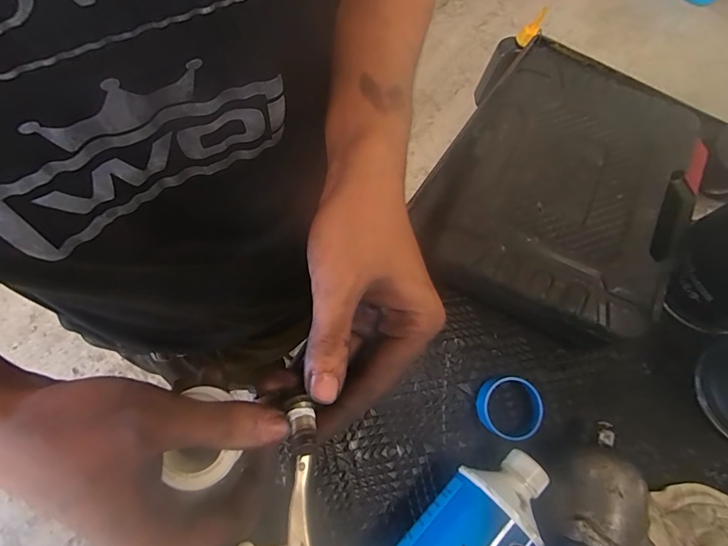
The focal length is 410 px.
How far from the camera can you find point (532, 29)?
49.7 cm

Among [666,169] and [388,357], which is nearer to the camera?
[388,357]

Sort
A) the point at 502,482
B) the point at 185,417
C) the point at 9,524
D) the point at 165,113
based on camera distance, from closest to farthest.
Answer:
the point at 185,417 < the point at 165,113 < the point at 502,482 < the point at 9,524

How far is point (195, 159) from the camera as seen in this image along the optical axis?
22.9 centimetres

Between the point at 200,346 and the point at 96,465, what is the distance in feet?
0.727

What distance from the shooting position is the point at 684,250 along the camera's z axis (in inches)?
13.67

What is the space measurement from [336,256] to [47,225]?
0.469 ft

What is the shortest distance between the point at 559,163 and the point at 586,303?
128mm

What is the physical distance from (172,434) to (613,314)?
309 millimetres

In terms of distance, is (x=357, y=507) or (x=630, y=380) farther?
(x=630, y=380)

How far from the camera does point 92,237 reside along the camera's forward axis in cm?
22.2

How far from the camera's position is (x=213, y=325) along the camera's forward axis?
1.189ft

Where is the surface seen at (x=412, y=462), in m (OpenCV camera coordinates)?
(0.039, 0.154, 0.330)

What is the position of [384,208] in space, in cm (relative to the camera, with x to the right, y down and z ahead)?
(1.1, -3.3, 21.0)

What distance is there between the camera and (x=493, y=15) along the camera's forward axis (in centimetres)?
196.1

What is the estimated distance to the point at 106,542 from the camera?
0.167 meters

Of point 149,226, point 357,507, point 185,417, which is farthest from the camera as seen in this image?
point 357,507

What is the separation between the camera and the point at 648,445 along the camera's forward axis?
34.0 cm

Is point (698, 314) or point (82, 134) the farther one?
point (698, 314)

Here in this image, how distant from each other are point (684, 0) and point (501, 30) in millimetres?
954

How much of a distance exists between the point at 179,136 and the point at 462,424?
0.958ft

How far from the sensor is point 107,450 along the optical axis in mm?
169

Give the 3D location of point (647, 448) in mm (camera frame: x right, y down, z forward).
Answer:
(236, 146, 339)
